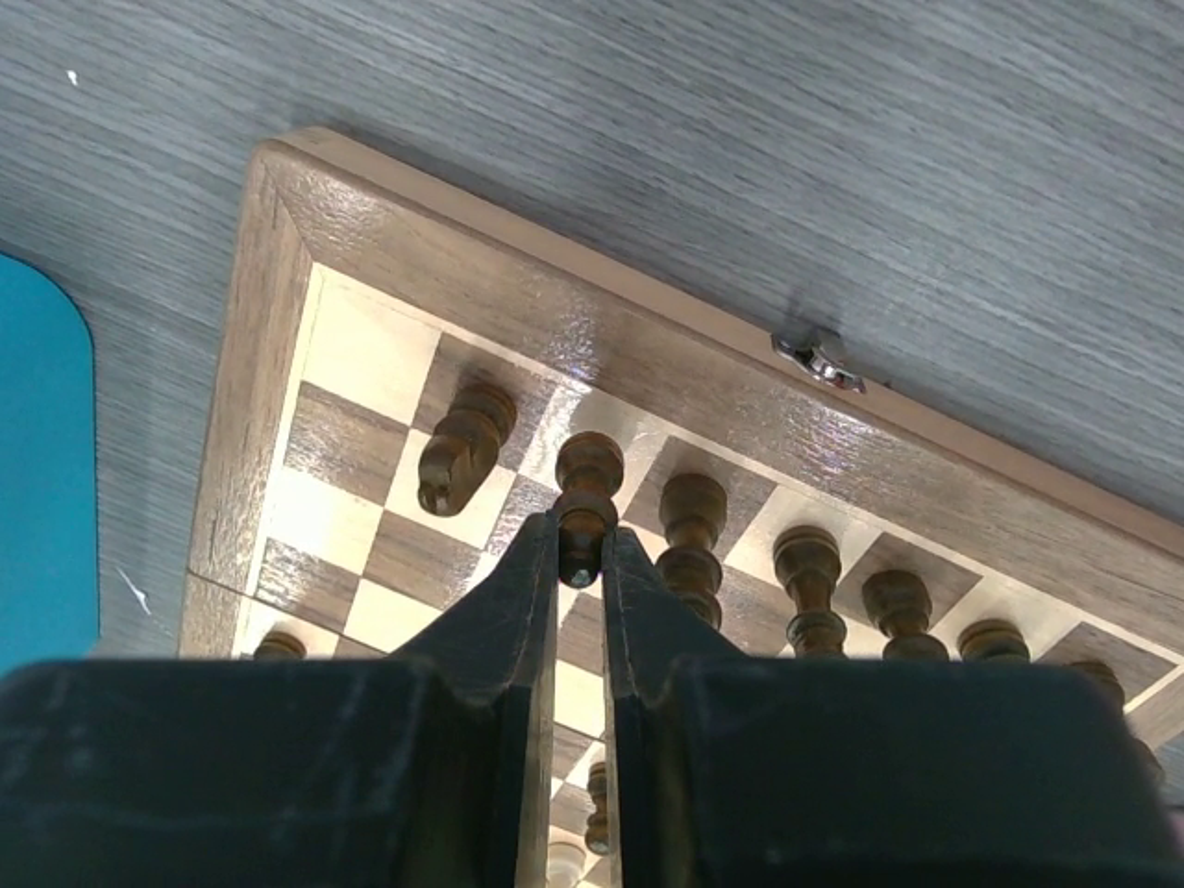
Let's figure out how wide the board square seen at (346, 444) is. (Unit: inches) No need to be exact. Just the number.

1

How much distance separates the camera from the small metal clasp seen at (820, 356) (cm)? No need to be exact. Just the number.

17

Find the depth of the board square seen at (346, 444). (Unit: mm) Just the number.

196

